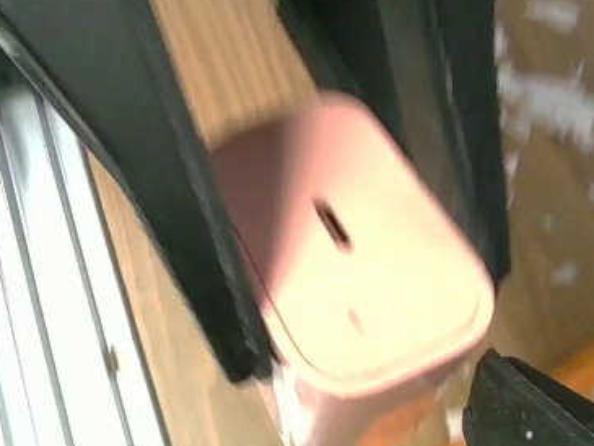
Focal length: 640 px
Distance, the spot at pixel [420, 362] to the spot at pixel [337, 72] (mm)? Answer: ~53 mm
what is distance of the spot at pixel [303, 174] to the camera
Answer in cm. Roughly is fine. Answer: ~9 cm
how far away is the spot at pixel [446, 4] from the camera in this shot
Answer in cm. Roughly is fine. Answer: ~8 cm
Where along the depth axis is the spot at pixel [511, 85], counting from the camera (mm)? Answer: ~348 mm
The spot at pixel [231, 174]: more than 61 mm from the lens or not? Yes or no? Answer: Yes
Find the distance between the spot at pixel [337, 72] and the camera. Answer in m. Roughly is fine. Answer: ~0.11 m
